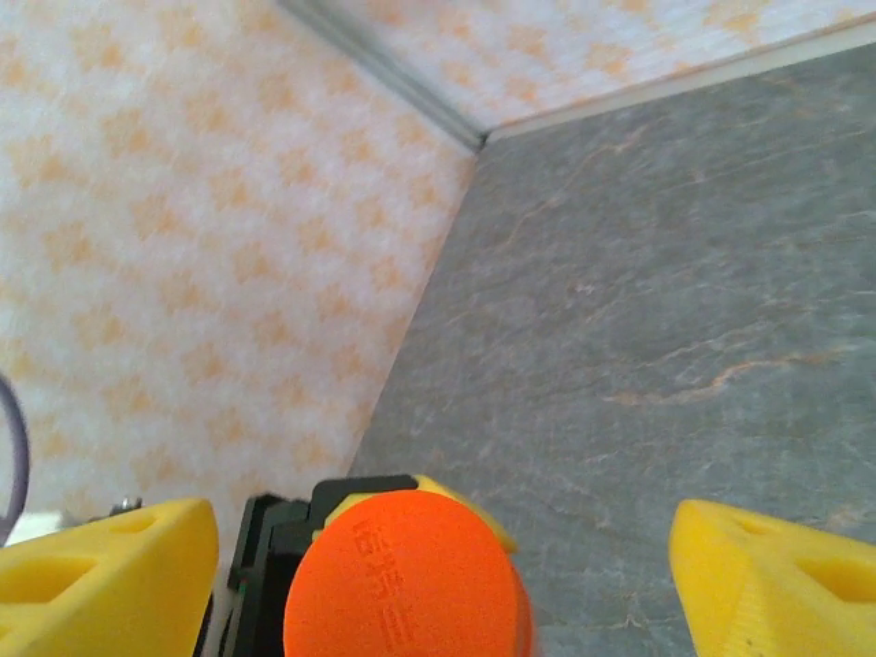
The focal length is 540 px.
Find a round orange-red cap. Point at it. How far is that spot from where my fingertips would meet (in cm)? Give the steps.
Where the fingertips would meet: at (445, 525), depth ≈ 9.3 cm
Round orange-red cap: at (408, 575), depth ≈ 11.3 cm
Ahead = object depth - fingertip depth = 11.3 - 9.3 = 2.0 cm
Right of the fingertips ≈ -0.8 cm
Down from the fingertips ≈ 1.8 cm
Straight-line distance = √(ahead² + right² + down²) = √(2.0² + (-0.8)² + 1.8²) = 2.8 cm
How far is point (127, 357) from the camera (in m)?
0.64
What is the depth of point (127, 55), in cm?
60.2
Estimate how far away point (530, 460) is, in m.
0.49
